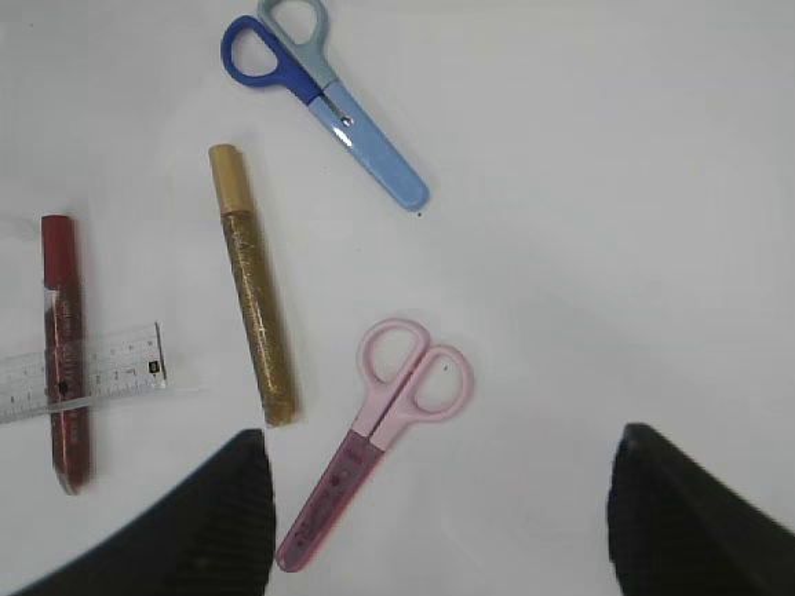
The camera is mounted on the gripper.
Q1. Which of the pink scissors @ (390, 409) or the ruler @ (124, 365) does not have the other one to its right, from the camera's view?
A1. the pink scissors

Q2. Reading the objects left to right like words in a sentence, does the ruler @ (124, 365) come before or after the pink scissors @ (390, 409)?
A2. before

